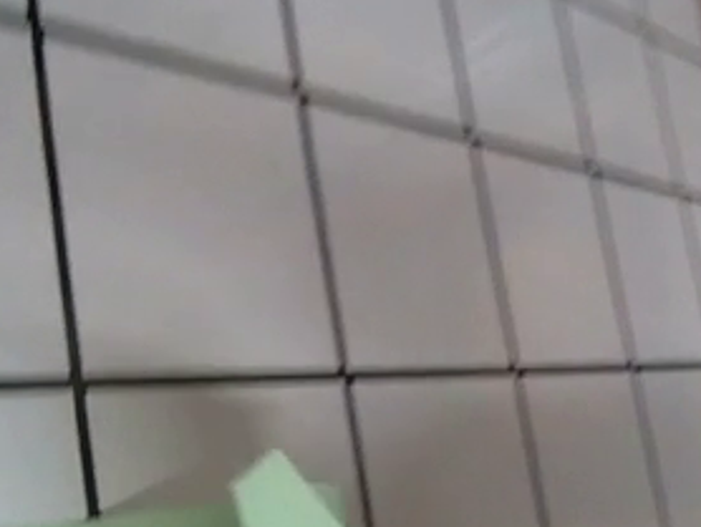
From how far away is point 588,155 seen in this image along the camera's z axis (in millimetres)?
498

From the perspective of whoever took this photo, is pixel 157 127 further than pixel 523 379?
No

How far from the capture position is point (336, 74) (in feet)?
1.217

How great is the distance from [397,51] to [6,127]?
0.181m

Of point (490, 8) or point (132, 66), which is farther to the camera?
point (490, 8)

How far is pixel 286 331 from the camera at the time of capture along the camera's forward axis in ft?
1.037

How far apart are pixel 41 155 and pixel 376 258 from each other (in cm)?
13.0

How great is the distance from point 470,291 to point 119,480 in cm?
18.0

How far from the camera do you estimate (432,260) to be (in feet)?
1.253

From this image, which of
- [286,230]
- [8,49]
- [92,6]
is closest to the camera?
[8,49]

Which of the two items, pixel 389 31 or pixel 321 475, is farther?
pixel 389 31

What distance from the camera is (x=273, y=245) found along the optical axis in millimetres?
323

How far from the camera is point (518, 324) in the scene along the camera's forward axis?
0.412 meters

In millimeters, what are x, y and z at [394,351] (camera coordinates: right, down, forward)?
(16, 31, 351)

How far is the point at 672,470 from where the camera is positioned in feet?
1.561

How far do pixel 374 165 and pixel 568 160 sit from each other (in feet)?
0.484

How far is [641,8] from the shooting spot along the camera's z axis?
0.598 meters

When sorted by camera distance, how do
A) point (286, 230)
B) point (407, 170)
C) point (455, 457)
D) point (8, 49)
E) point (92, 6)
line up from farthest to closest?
point (407, 170)
point (455, 457)
point (286, 230)
point (92, 6)
point (8, 49)

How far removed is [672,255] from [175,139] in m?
0.327

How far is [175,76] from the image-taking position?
31.3 centimetres

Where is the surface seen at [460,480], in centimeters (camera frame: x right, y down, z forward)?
(4.0, 7.9, 35.7)

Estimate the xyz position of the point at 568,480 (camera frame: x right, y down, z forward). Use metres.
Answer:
(0.091, 0.091, 0.409)

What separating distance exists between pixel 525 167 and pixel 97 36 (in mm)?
218
